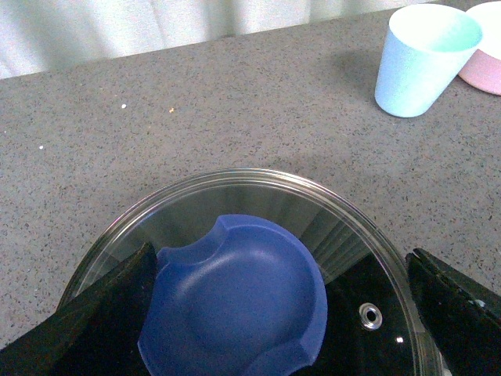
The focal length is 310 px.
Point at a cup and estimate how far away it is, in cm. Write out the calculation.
Location: (432, 38)
Endpoints: (387, 33), (450, 81)
Apparent size = √((450 − 387)² + (81 − 33)²) = 79 px
Real size ≈ 6.9 cm
Depth = focal length × real size ÷ apparent size = 310 × 6.9 ÷ 79 = 27.1 cm
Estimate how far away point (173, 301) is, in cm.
10.3
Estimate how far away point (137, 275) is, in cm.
8.6
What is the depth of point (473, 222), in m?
0.250
